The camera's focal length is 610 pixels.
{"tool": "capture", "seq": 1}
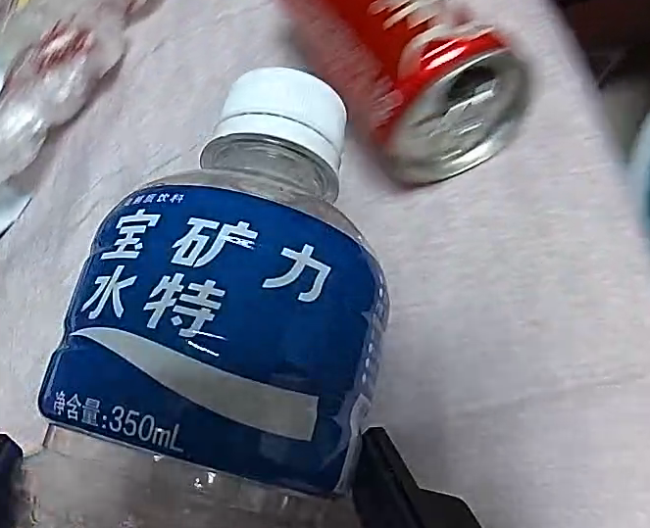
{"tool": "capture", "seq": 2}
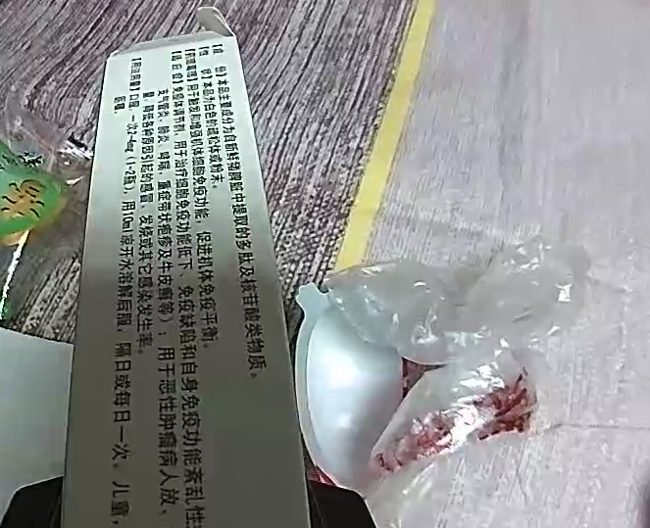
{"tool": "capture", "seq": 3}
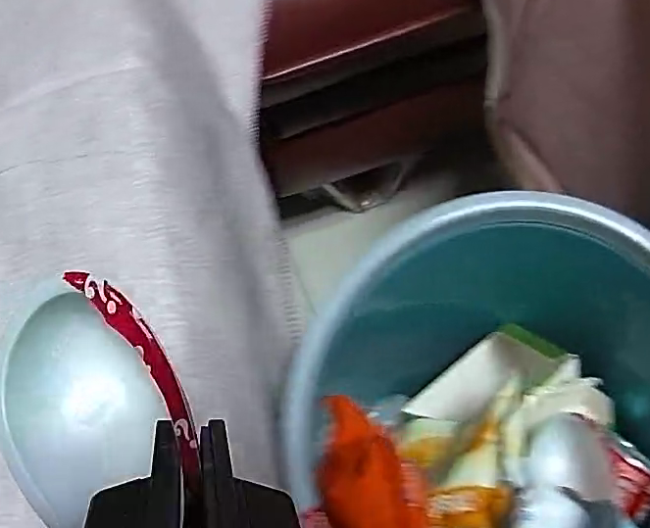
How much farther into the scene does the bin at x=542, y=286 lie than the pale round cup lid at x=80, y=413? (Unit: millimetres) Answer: about 229 mm
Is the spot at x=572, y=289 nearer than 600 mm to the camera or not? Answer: yes
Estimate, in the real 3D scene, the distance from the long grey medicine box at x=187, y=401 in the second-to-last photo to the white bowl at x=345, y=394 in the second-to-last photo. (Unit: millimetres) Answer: about 129 mm
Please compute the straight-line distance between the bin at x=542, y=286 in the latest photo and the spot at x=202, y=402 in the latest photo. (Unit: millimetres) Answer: about 228 mm
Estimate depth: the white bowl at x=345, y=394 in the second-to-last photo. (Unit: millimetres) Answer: about 203 mm
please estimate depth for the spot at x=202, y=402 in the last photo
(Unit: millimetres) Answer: about 202 mm
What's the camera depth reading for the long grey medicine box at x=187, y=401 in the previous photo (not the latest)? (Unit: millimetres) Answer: about 80 mm
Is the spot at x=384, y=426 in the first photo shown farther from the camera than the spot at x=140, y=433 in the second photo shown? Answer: yes
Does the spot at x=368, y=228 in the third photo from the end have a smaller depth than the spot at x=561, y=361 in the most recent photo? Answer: yes
